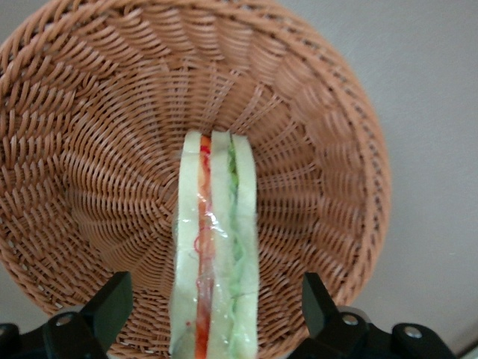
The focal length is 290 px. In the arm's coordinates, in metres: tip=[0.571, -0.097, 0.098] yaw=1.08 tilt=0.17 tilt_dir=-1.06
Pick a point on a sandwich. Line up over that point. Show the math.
Sandwich: pixel (215, 247)
Spot straight below the gripper: (219, 276)
Gap right in the image ≈ -0.003 m
Gap up in the image ≈ 0.013 m
Image right, in the arm's axes = (cos(yaw), sin(yaw)) = (cos(1.08), sin(1.08)) = (0.471, 0.882)
Image up, in the arm's axes = (-sin(yaw), cos(yaw)) = (-0.882, 0.471)
Move = gap right * image right + gap up * image up = -0.003 * (0.471, 0.882) + 0.013 * (-0.882, 0.471) = (-0.013, 0.003) m
Target = tip + move = (0.571, -0.097) + (-0.013, 0.003) = (0.558, -0.094) m
Length of the move = sqrt((-0.013)^2 + 0.003^2) = 0.013 m
Already lined up (within 0.02 m)? 0.013 < 0.02, so yes
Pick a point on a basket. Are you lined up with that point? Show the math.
Basket: pixel (97, 149)
Spot straight below the gripper: (219, 276)
Gap right in the image ≈ -0.111 m
Gap up in the image ≈ 0.055 m
Image right, in the arm's axes = (cos(yaw), sin(yaw)) = (cos(1.08), sin(1.08)) = (0.471, 0.882)
Image up, in the arm's axes = (-sin(yaw), cos(yaw)) = (-0.882, 0.471)
Move = gap right * image right + gap up * image up = -0.111 * (0.471, 0.882) + 0.055 * (-0.882, 0.471) = (-0.101, -0.072) m
Target = tip + move = (0.571, -0.097) + (-0.101, -0.072) = (0.470, -0.169) m
Length of the move = sqrt((-0.101)^2 + (-0.072)^2) = 0.124 m
Lined up (within 0.02 m)? 0.124 >= 0.02, so no
